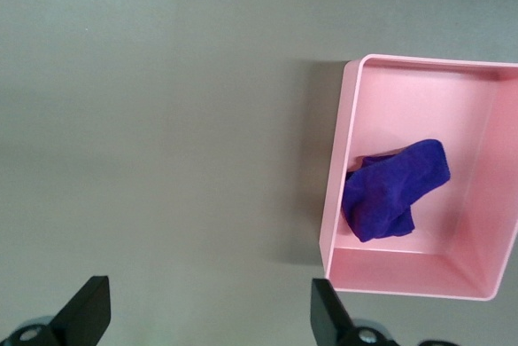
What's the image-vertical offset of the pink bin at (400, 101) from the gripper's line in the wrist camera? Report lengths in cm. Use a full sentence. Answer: In the tool frame, the pink bin at (400, 101)'s up/down displacement from the approach line is 10.7 centimeters up.
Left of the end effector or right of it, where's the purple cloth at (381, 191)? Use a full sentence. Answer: Relative to the gripper, the purple cloth at (381, 191) is on the right.
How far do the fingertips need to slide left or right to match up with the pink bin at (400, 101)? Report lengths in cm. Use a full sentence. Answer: The side-to-side move that centers the gripper on the pink bin at (400, 101) is 25.3 centimeters right.
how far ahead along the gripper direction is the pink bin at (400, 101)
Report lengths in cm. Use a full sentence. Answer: Moving straight along its axis, the tool tip reaches the level of the pink bin at (400, 101) after 34.6 centimeters.
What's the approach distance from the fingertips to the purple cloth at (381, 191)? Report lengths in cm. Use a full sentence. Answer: The approach-axis offset between the TCP and the purple cloth at (381, 191) is 33.5 centimeters.
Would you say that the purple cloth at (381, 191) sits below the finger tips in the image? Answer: No.
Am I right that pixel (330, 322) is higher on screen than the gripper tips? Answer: No.
